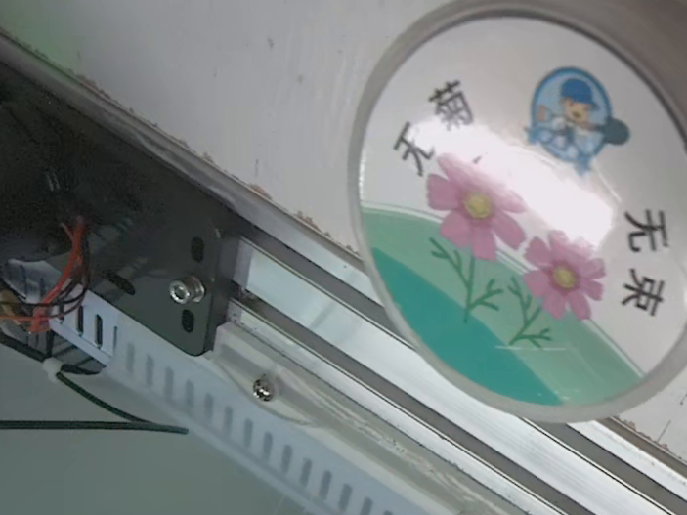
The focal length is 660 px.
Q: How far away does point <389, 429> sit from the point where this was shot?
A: 28.6 centimeters
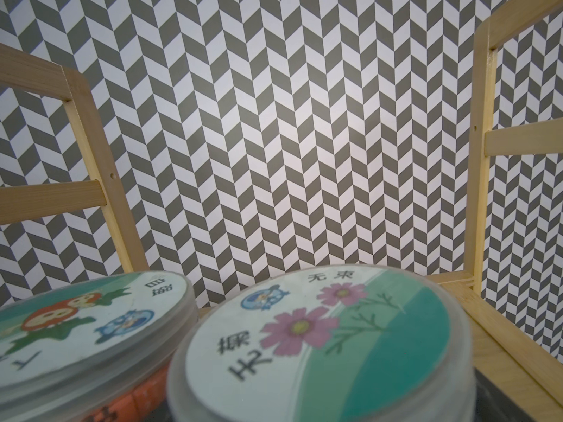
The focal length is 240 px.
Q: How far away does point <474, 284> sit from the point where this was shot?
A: 22.0 centimeters
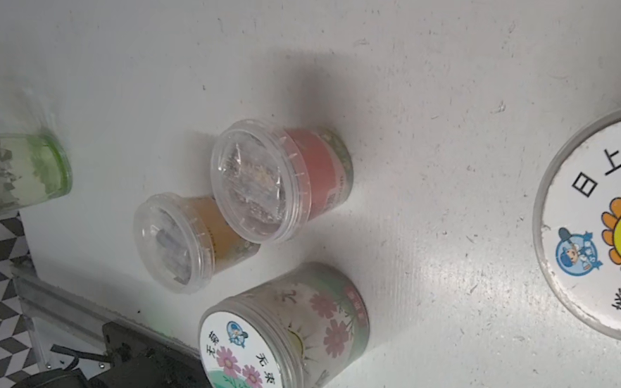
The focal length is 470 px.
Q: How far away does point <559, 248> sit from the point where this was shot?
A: 16.5 centimeters
